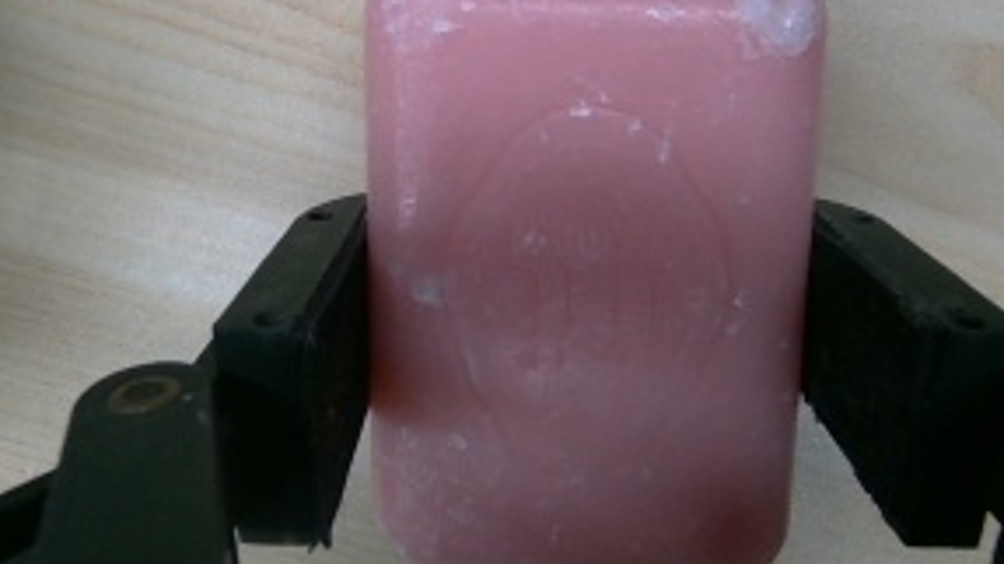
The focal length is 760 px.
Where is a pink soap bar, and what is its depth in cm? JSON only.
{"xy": [596, 75], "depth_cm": 7.5}
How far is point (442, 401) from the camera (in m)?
0.081
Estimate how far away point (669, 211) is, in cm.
7.7
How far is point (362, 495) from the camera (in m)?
0.124
